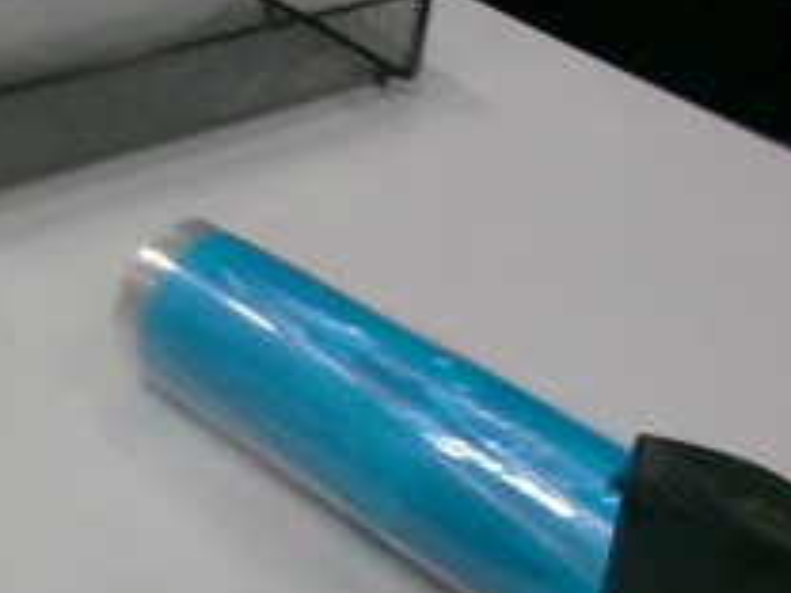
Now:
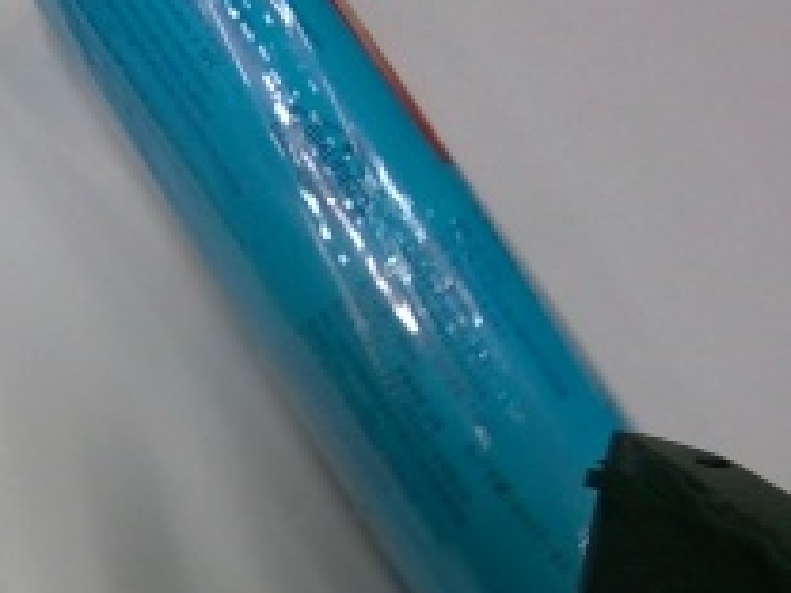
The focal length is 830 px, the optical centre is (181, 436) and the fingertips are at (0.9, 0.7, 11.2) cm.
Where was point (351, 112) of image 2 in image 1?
[388, 348]
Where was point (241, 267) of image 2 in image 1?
[348, 471]
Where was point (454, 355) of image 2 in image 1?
[528, 466]
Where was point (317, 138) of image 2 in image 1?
[372, 366]
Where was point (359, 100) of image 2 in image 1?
[390, 341]
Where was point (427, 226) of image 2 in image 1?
[471, 397]
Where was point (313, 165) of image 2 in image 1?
[376, 383]
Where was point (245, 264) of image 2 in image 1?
[350, 466]
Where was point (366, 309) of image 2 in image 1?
[453, 460]
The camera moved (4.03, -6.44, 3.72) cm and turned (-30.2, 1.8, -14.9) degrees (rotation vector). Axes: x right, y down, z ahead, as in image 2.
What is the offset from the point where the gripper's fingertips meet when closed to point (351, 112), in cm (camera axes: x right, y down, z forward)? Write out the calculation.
Same point in image 1: (388, 348)
Lens distortion: small
Without the rotation = (388, 348) rotated by (30.2, -1.8, 14.9) degrees = (484, -90)
Shift in y = -90 - 112 = -202 px
Pixels from centre = -90 - 436 = -526 px
Depth = (focal length * move down - pixels from centre * move ahead) / shift = (830 * (-6.44) - (-526) * 3.72) / (-202) = (-5345.2 - (-1956.72)) / (-202) = -3388.48 / (-202) = 16.8 cm
Right of the camera = (x - centre x) * depth / focal length = (351 - 181) * 16.8 / 830 = 3.4 cm
Down from the camera = (y - centre y) * depth / focal length = (112 - 436) * 16.8 / 830 = -6.6 cm
Offset = (right, down, depth) - fingertips = (3.4, -6.6, 16.8) - (0.9, 0.7, 11.2) = (2.5, -7.3, 5.6) cm
Would the fingertips close on that exact spot? no
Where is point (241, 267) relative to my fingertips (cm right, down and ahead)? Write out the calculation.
Same point in image 1: (348, 471)
Lens distortion: small
Without the rotation = (348, 471) rotated by (30.2, -1.8, 14.9) degrees = (384, 52)
Shift in y = 52 - 267 = -215 px
Pixels from centre = 52 - 436 = -384 px
Depth = (focal length * move down - pixels from centre * move ahead) / shift = (830 * (-6.44) - (-384) * 3.72) / (-215) = (-5345.2 - (-1428.48)) / (-215) = -3916.72 / (-215) = 18.2 cm
Right of the camera = (x - centre x) * depth / focal length = (241 - 181) * 18.2 / 830 = 1.3 cm
Down from the camera = (y - centre y) * depth / focal length = (267 - 436) * 18.2 / 830 = -3.7 cm
Offset = (right, down, depth) - fingertips = (1.3, -3.7, 18.2) - (0.9, 0.7, 11.2) = (0.4, -4.4, 7.0) cm
Would the fingertips close on that exact spot? no
